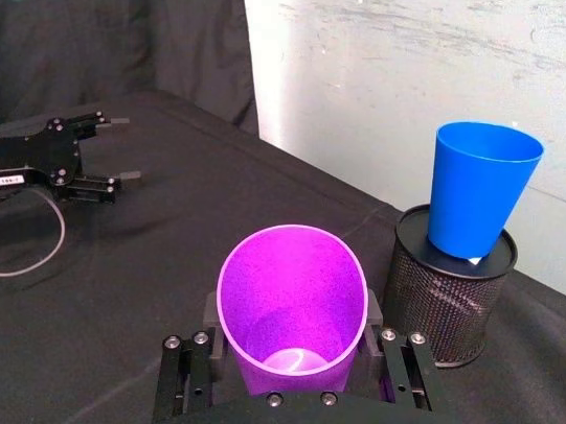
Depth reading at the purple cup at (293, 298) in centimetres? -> 17.6 cm
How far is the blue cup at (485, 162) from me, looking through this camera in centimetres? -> 24.2 cm
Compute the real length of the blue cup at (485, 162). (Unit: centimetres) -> 9.5 cm
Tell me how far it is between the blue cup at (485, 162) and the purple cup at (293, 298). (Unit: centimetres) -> 14.9 cm
